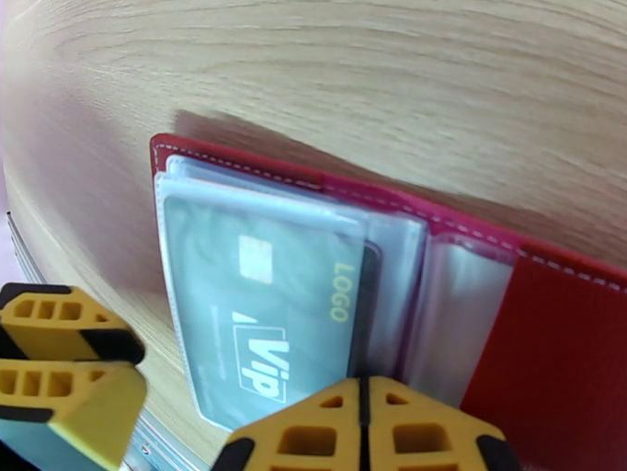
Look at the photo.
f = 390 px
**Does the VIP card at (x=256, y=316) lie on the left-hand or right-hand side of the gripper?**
left

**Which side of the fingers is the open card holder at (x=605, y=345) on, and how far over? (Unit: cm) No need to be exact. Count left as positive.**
-5

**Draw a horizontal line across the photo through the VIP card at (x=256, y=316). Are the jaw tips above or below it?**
below

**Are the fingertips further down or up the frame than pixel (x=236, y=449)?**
up

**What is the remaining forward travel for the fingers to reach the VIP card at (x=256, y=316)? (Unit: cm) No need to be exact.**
1

